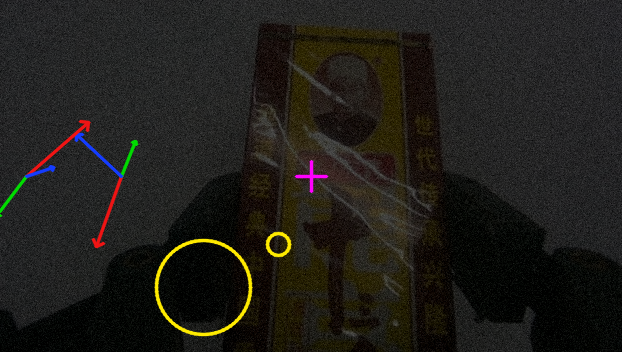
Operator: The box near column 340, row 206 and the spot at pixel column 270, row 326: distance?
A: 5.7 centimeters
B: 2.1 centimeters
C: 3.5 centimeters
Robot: C
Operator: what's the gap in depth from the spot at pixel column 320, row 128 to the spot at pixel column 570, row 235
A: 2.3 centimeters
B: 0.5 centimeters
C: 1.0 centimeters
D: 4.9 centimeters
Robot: D
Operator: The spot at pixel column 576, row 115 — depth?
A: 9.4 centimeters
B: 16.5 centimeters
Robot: B
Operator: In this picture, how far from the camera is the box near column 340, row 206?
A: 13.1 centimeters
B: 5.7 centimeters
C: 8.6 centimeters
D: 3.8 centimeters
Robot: C
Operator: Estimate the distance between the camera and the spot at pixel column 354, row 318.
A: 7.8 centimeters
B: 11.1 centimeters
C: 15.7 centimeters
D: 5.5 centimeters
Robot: A
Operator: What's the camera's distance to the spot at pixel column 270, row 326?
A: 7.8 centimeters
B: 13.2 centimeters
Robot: A
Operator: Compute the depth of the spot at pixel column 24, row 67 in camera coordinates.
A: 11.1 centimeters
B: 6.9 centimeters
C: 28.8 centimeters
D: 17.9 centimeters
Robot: D
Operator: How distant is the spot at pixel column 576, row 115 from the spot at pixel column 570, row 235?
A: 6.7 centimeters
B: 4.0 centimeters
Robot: A
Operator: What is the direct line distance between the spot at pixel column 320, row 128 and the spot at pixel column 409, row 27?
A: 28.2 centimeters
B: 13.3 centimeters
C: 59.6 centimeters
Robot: B
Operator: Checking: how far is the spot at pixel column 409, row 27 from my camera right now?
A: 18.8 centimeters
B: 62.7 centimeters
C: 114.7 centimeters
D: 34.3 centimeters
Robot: A
